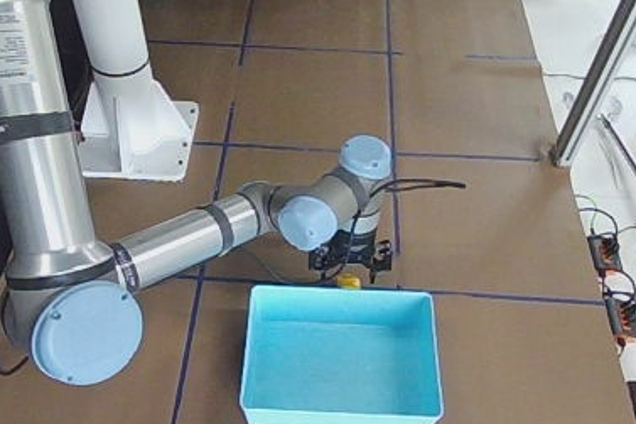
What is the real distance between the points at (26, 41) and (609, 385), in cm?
106.2
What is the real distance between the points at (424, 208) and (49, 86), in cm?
93.0
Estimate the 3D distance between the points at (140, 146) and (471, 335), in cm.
84.2
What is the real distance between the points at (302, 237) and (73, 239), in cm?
34.5
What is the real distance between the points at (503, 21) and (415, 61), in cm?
32.9
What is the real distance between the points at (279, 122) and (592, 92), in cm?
69.1
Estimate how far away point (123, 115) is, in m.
1.35
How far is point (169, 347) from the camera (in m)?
1.16
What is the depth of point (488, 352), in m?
1.16
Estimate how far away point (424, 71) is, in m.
1.65
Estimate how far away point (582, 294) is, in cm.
123.0
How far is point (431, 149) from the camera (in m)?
1.47
